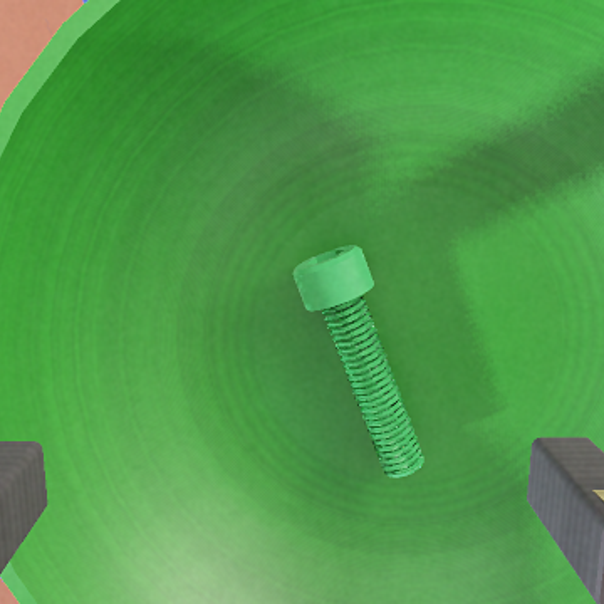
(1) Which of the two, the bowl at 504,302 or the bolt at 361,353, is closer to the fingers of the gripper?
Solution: the bolt
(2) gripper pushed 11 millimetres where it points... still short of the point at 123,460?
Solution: yes
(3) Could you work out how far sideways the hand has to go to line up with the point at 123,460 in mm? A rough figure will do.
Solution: left 36 millimetres
